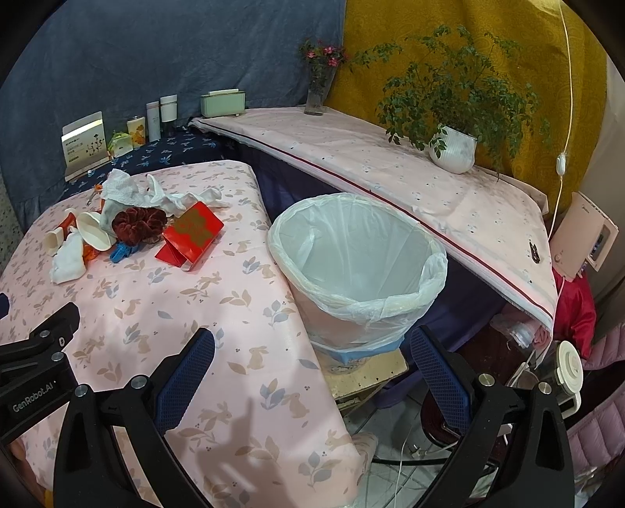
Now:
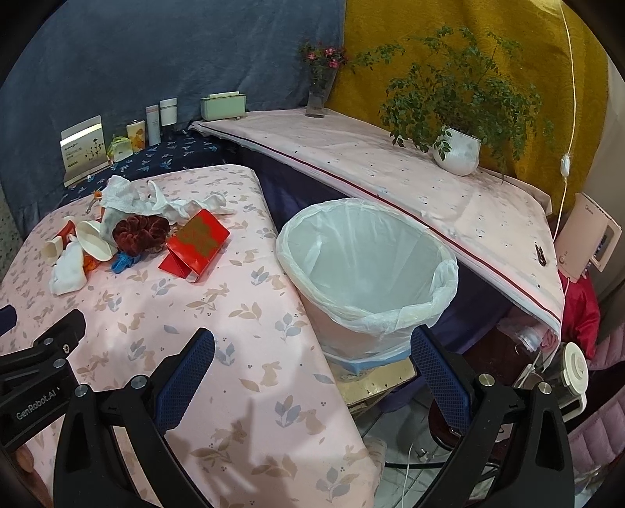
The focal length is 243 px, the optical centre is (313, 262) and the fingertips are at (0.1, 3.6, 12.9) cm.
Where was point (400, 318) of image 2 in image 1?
[385, 307]
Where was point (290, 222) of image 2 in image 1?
[283, 215]
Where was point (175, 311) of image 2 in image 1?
[169, 298]
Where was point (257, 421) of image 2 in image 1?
[242, 402]
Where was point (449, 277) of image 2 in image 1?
[438, 270]
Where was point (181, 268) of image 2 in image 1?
[177, 258]
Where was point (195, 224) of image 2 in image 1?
[191, 216]
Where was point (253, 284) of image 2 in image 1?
[244, 273]
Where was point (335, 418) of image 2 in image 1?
[319, 402]
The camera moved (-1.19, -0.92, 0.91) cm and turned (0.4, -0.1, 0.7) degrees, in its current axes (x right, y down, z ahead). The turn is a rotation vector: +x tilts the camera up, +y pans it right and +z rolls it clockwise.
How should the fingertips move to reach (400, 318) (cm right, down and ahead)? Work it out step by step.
Match in image 1: (385, 307)
Lens distortion: too large to triangulate
Estimated depth ~ 22.7 cm
Right of the camera ~ 8.6 cm
Down from the camera ~ 5.6 cm
Offset = (right, down, depth) - fingertips = (8.6, 5.6, 22.7) - (0.1, 3.6, 12.9) = (8.5, 2.0, 9.8) cm
Is that point where the fingertips would close? no
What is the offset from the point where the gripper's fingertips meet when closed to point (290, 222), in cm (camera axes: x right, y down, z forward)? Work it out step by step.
Match in image 1: (283, 215)
Lens distortion: small
Corrected for the turn = (283, 215) rotated by (-0.4, 0.1, -0.7) degrees = (283, 217)
Disparity in x = 283 - 290 = -7 px, too small to triangulate
Estimated depth ~ 33.9 cm
Right of the camera ~ -3.3 cm
Down from the camera ~ -5.7 cm
Offset = (right, down, depth) - fingertips = (-3.3, -5.7, 33.9) - (0.1, 3.6, 12.9) = (-3.4, -9.3, 21.0) cm
Is that point where the fingertips would close? no
